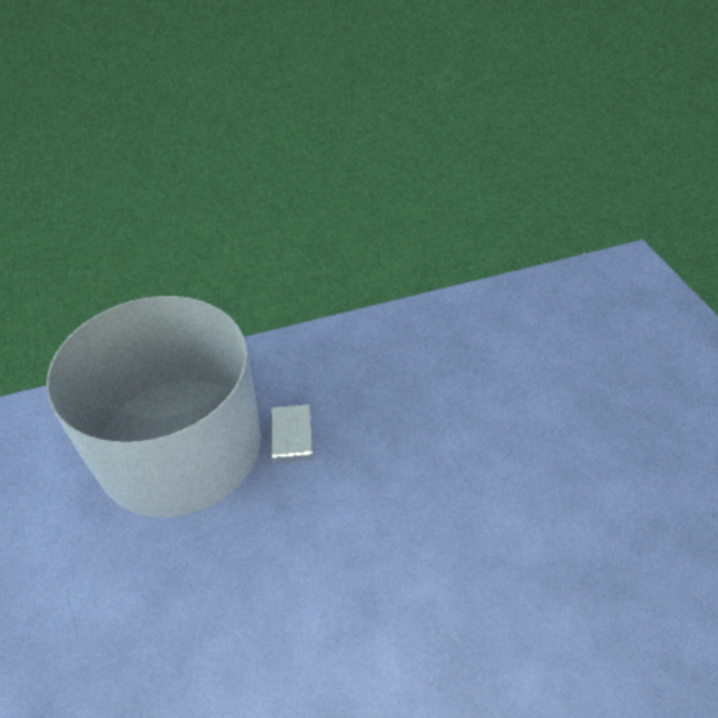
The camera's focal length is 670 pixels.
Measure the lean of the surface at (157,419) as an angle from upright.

About 90 degrees

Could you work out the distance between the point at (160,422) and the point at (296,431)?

About 14 cm

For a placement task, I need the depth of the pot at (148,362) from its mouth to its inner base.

About 12 cm

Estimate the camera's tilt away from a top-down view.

About 41 degrees

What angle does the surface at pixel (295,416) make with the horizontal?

About 0 degrees

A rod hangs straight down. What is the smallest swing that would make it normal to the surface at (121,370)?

About 89 degrees

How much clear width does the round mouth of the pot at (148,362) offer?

About 16 cm

